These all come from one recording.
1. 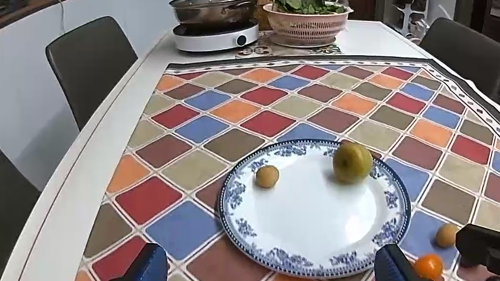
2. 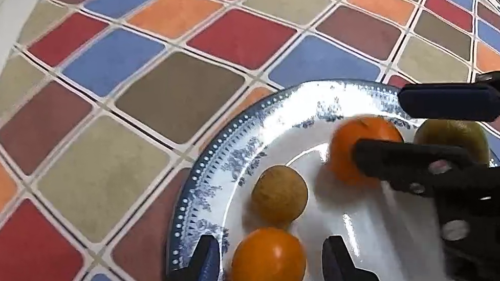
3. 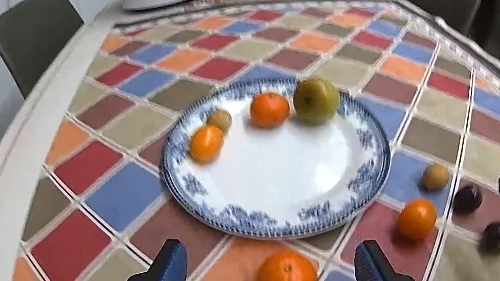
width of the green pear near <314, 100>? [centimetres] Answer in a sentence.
To grasp the green pear near <314, 100>, the gripper must open about 4.8 centimetres.
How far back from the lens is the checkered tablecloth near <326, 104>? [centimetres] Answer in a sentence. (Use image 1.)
The camera sees the checkered tablecloth near <326, 104> at a depth of 55.6 centimetres.
